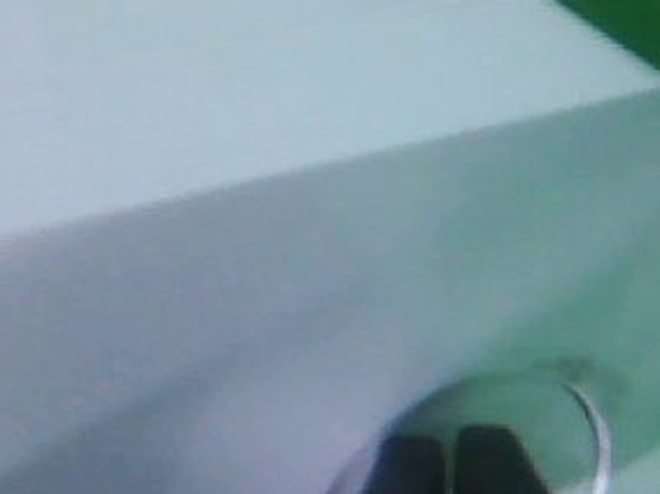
| the spot at (218, 469) range from camera (mm) | 108 |
| distance camera to the spot at (117, 33) (mm) | 126 |
| the spot at (57, 92) range from camera (mm) | 115 |
| the spot at (187, 325) depth estimate (mm) | 101 |
| the spot at (213, 201) camera distance (mm) | 99 |
| the spot at (204, 126) depth from viewpoint (mm) | 108 |
